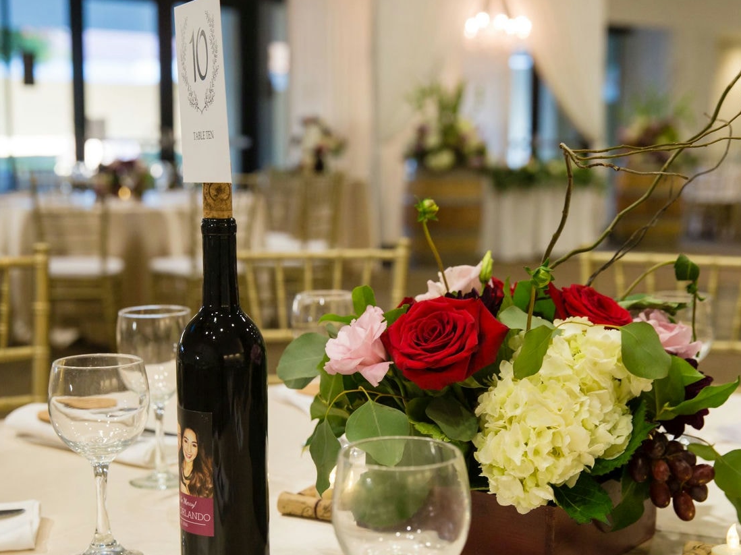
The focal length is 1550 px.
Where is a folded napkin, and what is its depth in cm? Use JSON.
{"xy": [48, 437], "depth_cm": 167.7}
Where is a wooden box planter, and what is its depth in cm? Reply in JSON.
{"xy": [540, 545], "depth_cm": 125.9}
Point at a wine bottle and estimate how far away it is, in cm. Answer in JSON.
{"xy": [223, 419], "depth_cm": 120.6}
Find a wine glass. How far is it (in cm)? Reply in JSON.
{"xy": [100, 435], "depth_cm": 128.6}
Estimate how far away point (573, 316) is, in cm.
126.7
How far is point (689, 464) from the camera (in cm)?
126.1
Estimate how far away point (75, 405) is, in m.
1.277
